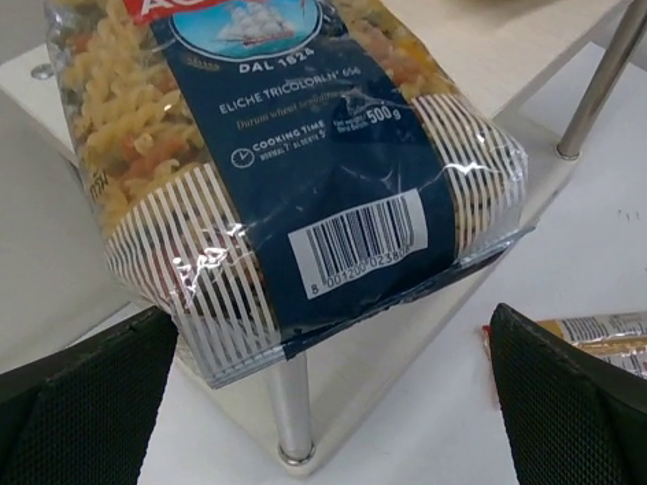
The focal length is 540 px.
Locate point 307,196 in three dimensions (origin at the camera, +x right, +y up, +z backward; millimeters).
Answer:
(-4, 13, -150)

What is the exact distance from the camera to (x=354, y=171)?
0.154 meters

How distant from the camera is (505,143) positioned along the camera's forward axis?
0.166 m

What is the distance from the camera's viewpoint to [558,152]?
24.74 inches

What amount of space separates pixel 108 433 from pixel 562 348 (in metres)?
0.095

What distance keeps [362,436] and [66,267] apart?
1.066ft

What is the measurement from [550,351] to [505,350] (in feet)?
0.096

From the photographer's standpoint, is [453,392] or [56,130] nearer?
[56,130]

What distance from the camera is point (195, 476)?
0.491 m

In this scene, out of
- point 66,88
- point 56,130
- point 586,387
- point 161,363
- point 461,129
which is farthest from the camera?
point 56,130

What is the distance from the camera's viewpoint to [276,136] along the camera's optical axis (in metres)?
0.156

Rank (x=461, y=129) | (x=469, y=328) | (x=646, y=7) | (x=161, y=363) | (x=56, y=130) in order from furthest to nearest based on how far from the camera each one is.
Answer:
(x=469, y=328)
(x=646, y=7)
(x=56, y=130)
(x=461, y=129)
(x=161, y=363)

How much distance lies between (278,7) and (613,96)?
30.62 inches

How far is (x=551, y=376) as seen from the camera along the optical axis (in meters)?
0.101

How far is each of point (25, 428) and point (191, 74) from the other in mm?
115

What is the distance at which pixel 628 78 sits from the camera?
823 millimetres

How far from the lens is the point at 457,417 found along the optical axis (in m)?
0.519

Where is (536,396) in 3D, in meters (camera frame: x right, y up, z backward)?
(0.045, -0.032, -0.109)

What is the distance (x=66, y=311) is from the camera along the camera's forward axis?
55.7 centimetres

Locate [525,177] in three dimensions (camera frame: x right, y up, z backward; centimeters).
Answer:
(6.4, 2.1, -16.9)

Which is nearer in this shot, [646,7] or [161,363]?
[161,363]

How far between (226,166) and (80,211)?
39.0 centimetres

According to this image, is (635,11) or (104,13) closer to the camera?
(104,13)
